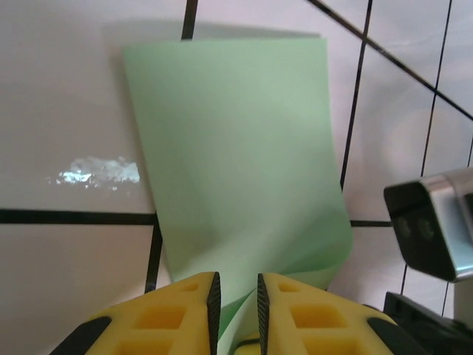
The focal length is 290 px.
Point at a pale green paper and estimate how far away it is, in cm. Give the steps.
Pixel: (232, 114)
Edges: (223, 41), (256, 283)
Span in pixels = √((256 - 223)² + (283 - 41)²) = 244 px
Real span ≈ 9.9 cm
Distance = focal length · real span / span in pixels = 290 · 9.9 / 244 = 11.8 cm
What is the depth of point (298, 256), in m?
0.142
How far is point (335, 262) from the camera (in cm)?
15.5
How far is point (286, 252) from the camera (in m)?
0.137
